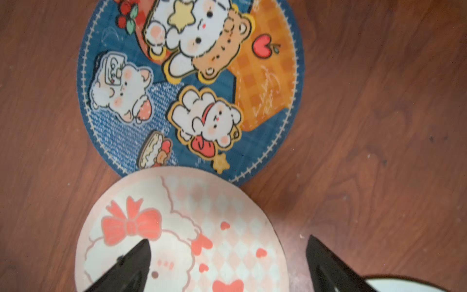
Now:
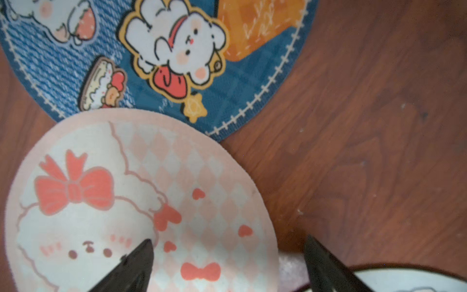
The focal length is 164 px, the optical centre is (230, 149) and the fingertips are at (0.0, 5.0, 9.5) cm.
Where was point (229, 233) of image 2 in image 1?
[249, 255]
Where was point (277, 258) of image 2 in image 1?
[287, 273]
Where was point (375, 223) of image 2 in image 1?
[359, 243]
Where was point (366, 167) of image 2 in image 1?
[348, 200]
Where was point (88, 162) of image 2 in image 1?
[143, 205]
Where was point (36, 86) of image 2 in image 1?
[107, 152]
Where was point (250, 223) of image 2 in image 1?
[264, 247]
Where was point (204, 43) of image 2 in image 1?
[226, 120]
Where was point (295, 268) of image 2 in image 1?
[302, 282]
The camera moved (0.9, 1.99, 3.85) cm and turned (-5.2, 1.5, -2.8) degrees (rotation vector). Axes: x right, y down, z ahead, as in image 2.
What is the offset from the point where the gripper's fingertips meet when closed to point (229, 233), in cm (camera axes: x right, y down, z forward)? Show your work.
Same point in image 1: (249, 255)
Lens distortion: small, but non-square pixels can throw off triangulation
Depth ≈ 10.0 cm
Right of the camera ≈ 0.0 cm
Down from the camera ≈ 4.8 cm
From the fingertips = (right, down, depth) − fingertips = (0.0, 4.8, 10.0) − (0.0, 5.0, 9.5) = (0.0, -0.2, 0.5) cm
Between the fingers? maybe
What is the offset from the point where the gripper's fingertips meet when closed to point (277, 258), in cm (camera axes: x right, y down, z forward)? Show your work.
Same point in image 1: (287, 273)
Lens distortion: small
Corrected for the turn = (287, 273) rotated by (5.2, -1.5, 2.8) degrees = (274, 252)
Parallax in y = 252 − 258 = -6 px, too small to triangulate
Depth ≈ 9.9 cm
Right of the camera ≈ 2.9 cm
Down from the camera ≈ 6.2 cm
From the fingertips = (right, down, depth) − fingertips = (2.9, 6.2, 9.9) − (0.0, 5.0, 9.5) = (2.9, 1.2, 0.4) cm
Between the fingers? maybe
